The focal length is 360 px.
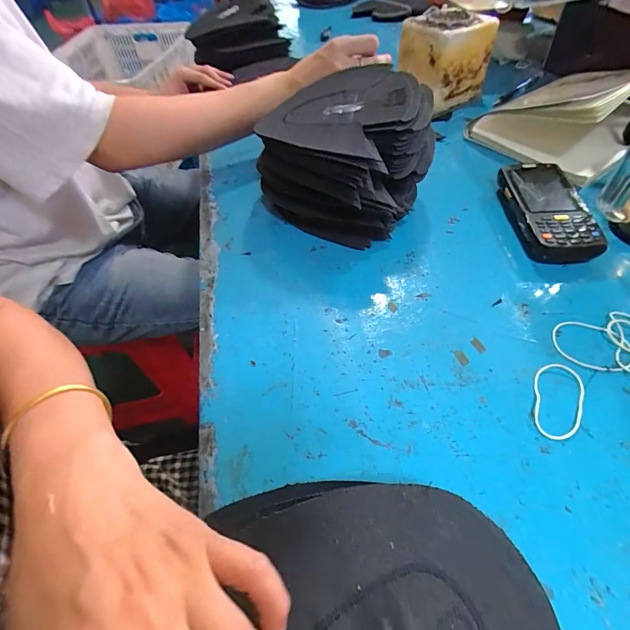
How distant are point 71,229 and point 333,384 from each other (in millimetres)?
508

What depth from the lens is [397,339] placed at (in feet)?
1.082

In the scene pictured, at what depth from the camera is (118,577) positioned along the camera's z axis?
14.8 centimetres

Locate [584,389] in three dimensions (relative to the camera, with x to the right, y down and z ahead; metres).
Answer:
(0.215, 0.059, 0.289)

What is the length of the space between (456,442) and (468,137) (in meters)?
0.474

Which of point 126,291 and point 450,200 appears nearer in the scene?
point 450,200

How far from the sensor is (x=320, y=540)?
191mm

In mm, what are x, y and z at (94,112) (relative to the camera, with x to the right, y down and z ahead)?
(-245, -225, 394)

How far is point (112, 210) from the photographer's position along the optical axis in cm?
66.8

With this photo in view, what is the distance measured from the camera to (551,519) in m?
0.239

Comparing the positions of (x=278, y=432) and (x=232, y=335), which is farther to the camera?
(x=232, y=335)

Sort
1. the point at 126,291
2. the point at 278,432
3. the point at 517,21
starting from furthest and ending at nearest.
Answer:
the point at 517,21
the point at 126,291
the point at 278,432

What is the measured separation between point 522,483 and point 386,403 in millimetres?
105

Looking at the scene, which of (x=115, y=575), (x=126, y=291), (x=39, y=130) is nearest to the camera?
(x=115, y=575)

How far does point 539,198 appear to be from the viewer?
1.344 ft

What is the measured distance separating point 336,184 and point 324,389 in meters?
0.190

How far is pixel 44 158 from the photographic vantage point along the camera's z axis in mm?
396

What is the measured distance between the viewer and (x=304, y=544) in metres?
0.191

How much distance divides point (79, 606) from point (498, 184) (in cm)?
52.8

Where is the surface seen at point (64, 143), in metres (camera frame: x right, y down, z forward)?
(-0.275, -0.189, 0.390)

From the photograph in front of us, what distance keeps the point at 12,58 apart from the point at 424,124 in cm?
42.0

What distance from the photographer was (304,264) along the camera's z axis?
396 mm

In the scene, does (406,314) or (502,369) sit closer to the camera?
(502,369)
